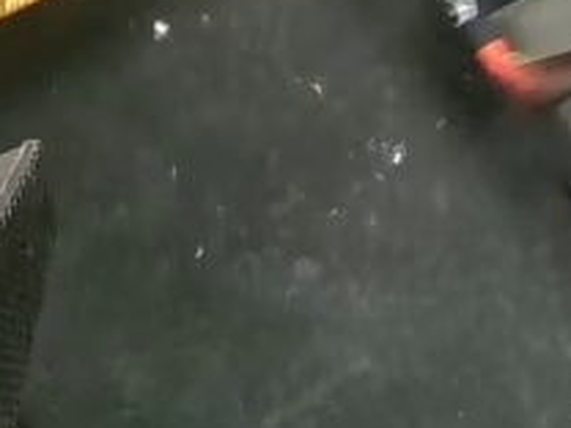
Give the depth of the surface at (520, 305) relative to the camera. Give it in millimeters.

around 289 mm

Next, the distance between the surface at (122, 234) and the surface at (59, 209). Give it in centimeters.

around 2.0 cm

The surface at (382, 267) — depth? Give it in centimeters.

around 28.3 cm

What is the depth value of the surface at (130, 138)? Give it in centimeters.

around 27.9 cm

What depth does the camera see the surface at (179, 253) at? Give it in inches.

around 10.6 in

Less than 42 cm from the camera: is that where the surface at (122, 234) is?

yes

